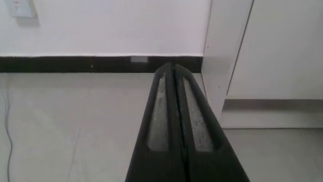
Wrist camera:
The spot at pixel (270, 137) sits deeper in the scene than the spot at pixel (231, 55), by 16.4 cm.
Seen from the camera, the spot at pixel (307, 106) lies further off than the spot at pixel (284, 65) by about 20.2 cm.
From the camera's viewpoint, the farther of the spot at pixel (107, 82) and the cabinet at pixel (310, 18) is the spot at pixel (107, 82).
